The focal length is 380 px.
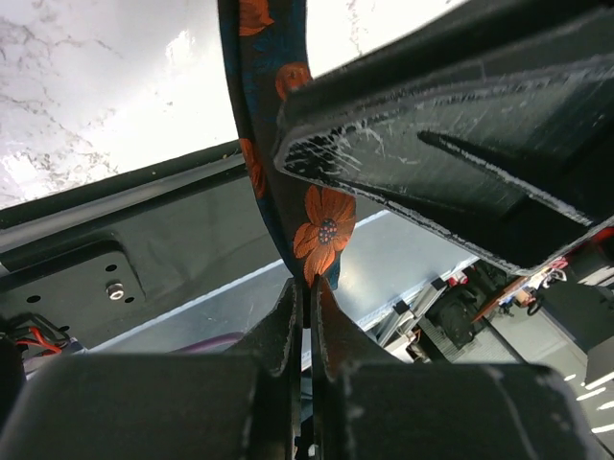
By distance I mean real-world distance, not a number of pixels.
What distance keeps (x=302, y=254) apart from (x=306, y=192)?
22mm

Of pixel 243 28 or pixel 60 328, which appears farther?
pixel 60 328

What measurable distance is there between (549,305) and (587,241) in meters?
3.689

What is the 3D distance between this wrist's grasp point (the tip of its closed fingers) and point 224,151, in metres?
0.108

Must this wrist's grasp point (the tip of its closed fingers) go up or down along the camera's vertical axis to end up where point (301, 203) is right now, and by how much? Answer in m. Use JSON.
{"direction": "up", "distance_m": 0.028}

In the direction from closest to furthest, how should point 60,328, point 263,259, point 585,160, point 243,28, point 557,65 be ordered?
point 557,65
point 585,160
point 243,28
point 60,328
point 263,259

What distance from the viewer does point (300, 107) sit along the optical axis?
0.318 ft

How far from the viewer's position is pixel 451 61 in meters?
0.083

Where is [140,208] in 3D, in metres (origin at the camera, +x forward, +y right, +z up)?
(0.213, -0.098, 0.013)

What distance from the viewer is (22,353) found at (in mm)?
202

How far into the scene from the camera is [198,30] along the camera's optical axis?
0.520ft

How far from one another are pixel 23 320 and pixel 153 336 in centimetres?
11.6

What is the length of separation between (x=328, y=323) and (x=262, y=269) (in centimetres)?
25.3

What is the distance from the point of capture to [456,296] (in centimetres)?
339.0

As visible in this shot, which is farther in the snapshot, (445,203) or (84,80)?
(84,80)

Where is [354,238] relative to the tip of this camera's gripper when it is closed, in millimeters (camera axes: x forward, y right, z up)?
(274, 49, 11)

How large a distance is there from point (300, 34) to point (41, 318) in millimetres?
215

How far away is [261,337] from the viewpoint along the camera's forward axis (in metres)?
0.083

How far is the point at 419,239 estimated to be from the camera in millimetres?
569

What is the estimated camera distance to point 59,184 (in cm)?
17.4

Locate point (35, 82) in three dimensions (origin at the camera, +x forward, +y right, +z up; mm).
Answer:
(139, -104, 55)

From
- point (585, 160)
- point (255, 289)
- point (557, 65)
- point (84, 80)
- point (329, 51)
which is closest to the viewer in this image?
point (557, 65)

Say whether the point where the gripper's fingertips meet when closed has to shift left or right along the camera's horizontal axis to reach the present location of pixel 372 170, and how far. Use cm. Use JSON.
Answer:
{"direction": "right", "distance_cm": 1.7}

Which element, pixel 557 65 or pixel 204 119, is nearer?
pixel 557 65

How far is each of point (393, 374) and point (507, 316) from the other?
4.080 m

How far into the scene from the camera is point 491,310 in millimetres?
3295

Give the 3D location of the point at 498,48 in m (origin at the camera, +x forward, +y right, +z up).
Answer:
(0.079, 0.039, 0.039)
